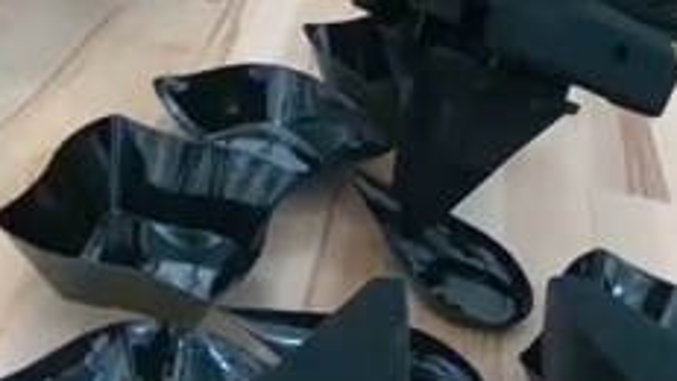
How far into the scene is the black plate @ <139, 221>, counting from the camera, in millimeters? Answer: Roughly 382mm from the viewpoint.
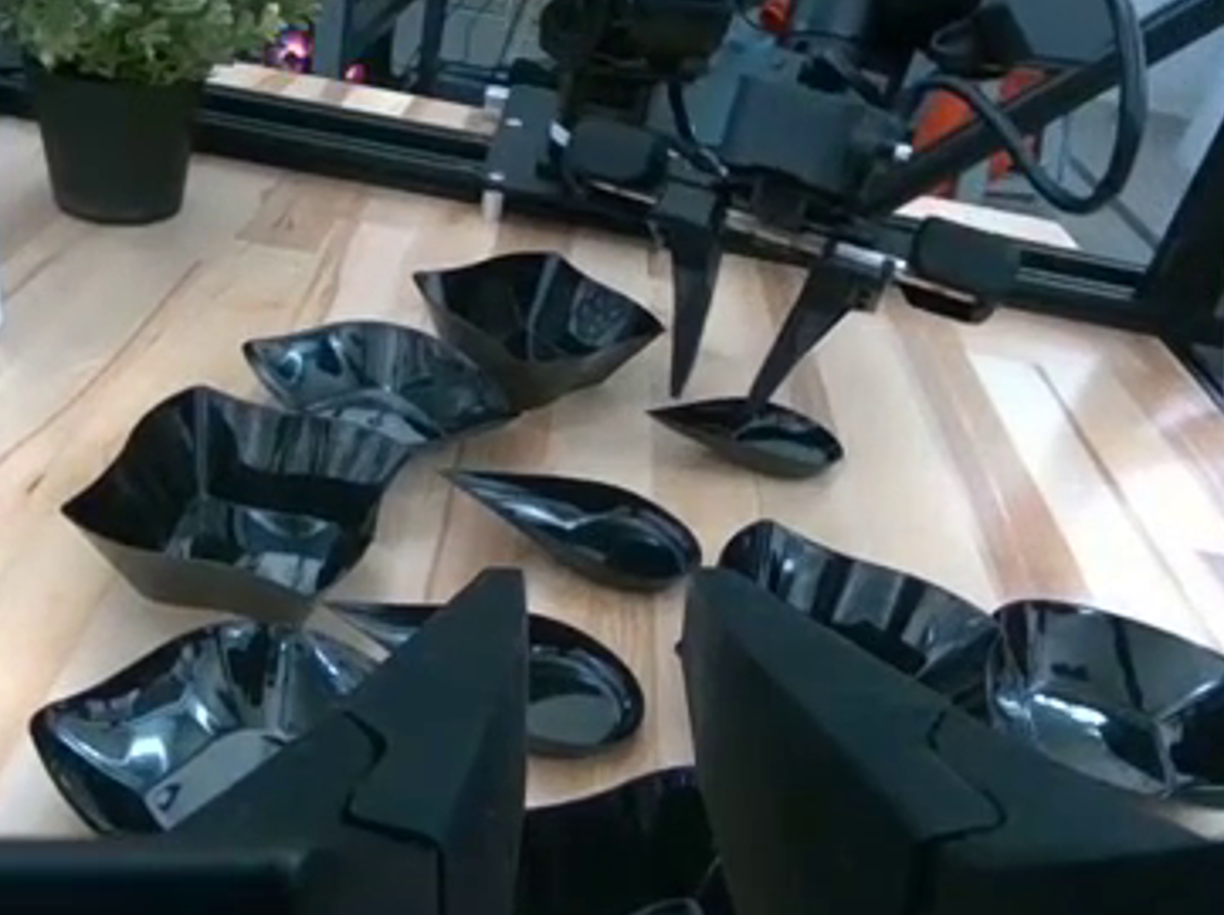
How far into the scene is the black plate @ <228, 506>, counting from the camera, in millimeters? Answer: Roughly 382mm from the viewpoint.
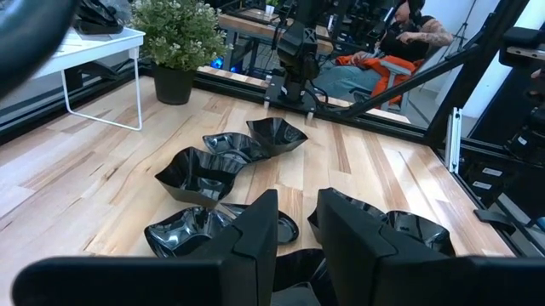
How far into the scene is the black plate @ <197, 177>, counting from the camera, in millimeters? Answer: Roughly 382mm from the viewpoint.
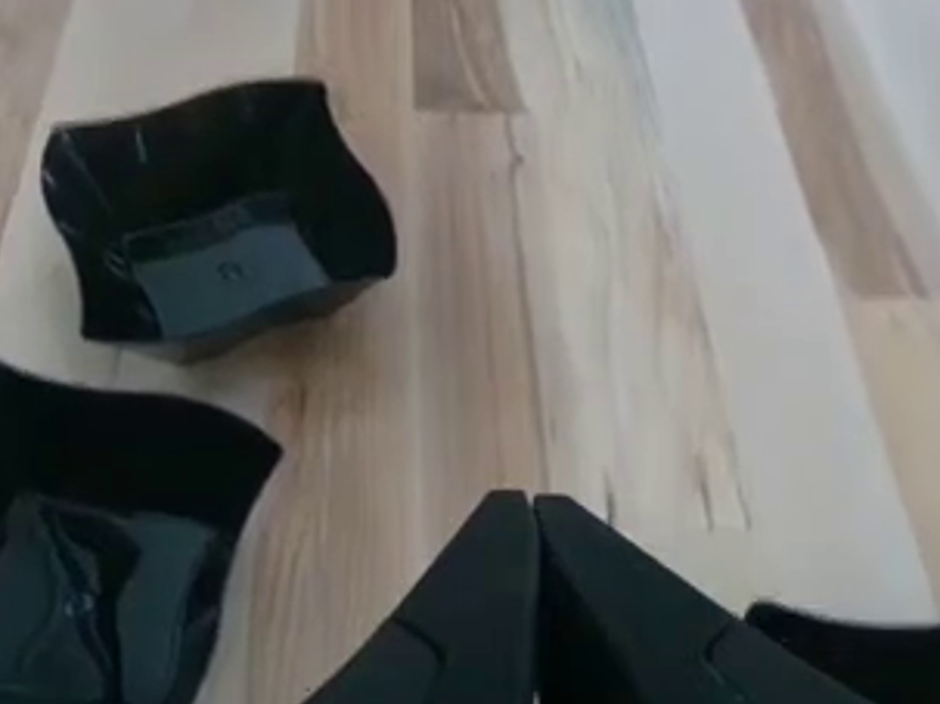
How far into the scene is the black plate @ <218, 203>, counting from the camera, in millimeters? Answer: Roughly 324mm from the viewpoint.
